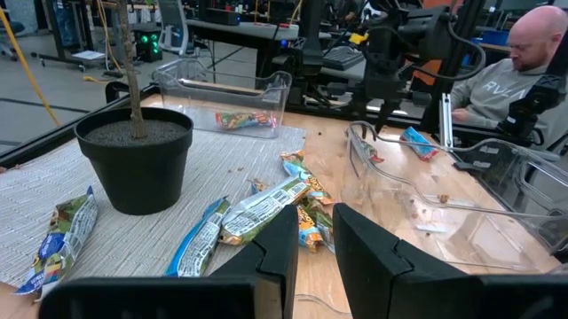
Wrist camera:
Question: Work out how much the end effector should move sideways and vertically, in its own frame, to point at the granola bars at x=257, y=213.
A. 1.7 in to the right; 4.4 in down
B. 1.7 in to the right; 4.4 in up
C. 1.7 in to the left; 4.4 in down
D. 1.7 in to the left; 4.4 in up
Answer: C

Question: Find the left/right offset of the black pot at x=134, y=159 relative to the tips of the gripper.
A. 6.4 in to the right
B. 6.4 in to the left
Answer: B

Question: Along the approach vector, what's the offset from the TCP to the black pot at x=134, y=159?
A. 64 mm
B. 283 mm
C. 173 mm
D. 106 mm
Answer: C

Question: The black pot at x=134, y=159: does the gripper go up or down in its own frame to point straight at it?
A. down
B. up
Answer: A

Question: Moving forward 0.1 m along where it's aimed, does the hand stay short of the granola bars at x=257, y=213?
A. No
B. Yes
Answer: B

